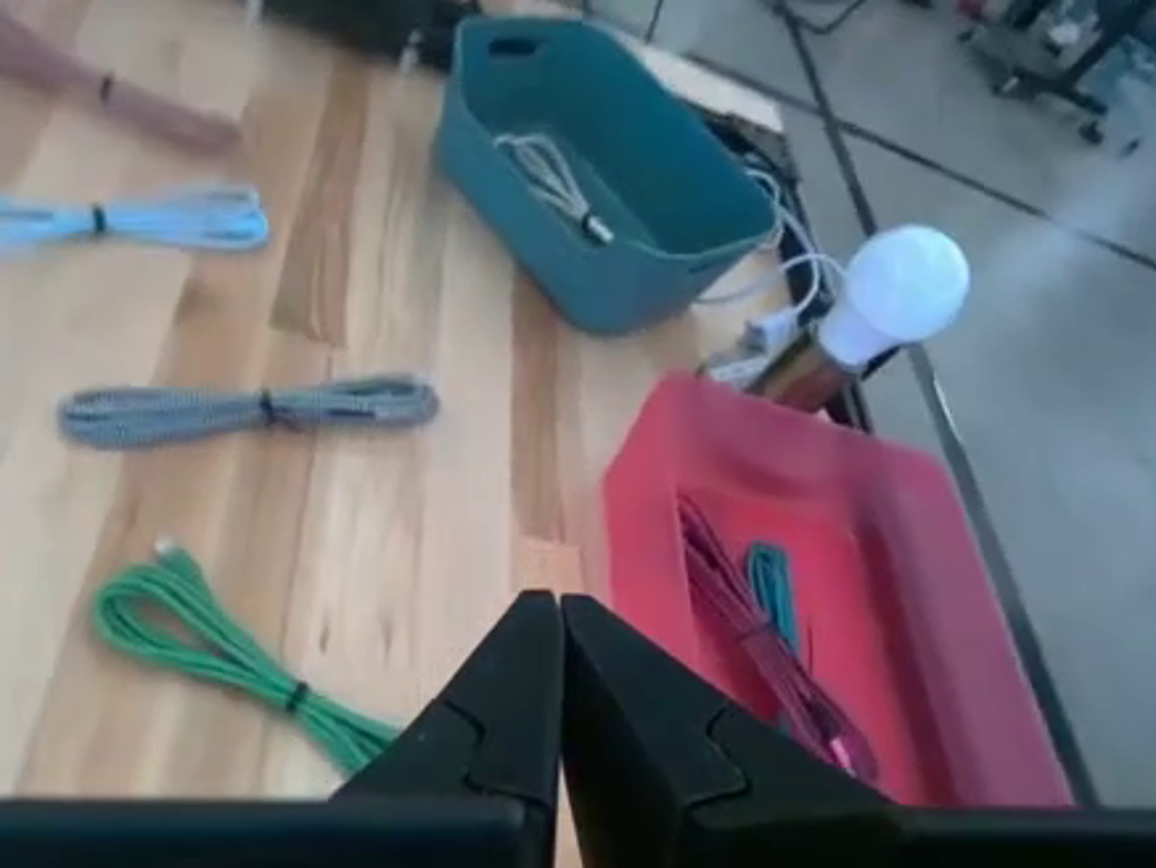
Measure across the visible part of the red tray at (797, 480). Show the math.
True size ≈ 21.8 cm
Opposite edges: (622, 449), (1034, 704)
Size in the image = √((1034 − 622)² + (704 − 449)²) = 485 px
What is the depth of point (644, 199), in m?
0.582
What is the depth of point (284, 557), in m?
0.358
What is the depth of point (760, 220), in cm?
52.4
